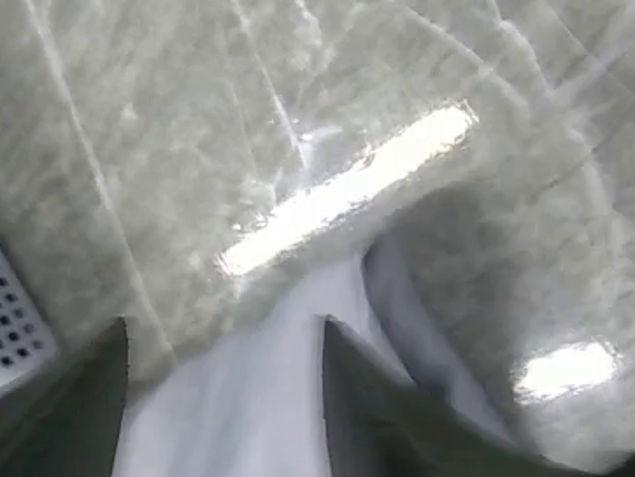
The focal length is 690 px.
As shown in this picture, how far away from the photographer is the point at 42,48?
0.338 metres

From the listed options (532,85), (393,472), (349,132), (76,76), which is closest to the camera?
(393,472)

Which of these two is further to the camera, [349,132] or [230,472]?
[230,472]

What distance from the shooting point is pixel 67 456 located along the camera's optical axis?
9.6cm

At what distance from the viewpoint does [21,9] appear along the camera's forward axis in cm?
33.7

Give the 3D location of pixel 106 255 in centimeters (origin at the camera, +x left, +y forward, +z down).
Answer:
(11.4, 36.4, 0.9)

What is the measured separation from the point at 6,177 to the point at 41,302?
77mm

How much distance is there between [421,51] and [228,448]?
22.6 cm

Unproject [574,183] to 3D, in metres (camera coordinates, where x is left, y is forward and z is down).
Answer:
(-0.089, 0.249, -0.019)

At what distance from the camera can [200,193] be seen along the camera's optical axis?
0.323 m

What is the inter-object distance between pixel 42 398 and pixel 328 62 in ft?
0.682

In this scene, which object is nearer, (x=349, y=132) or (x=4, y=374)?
(x=349, y=132)

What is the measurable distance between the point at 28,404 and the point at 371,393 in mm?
48

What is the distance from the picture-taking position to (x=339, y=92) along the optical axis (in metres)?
0.277

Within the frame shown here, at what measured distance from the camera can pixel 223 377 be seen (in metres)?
0.354

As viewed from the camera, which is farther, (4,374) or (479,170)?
(4,374)

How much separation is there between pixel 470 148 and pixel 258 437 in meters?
0.186

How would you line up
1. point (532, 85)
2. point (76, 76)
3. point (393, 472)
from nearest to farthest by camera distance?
point (393, 472)
point (532, 85)
point (76, 76)

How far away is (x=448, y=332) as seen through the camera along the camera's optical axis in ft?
0.946

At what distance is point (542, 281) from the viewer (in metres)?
0.265

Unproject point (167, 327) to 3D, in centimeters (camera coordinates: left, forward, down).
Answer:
(8.0, 36.0, 4.7)

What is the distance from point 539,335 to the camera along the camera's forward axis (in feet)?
0.892

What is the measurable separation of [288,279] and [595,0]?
6.44 inches
